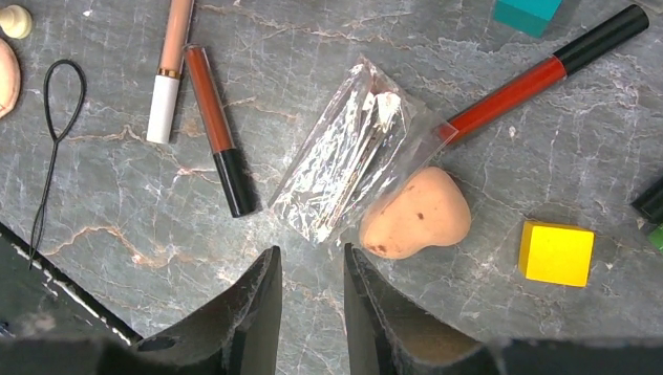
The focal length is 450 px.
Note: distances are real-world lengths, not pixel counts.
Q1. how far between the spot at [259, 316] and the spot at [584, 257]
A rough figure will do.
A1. 0.17 meters.

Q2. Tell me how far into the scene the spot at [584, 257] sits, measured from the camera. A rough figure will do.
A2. 0.20 meters.

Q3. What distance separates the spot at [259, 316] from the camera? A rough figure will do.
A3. 0.09 meters.

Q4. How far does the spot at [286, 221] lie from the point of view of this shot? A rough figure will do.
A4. 0.26 meters.

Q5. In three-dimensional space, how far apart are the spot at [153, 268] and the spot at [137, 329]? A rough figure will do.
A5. 0.04 meters.

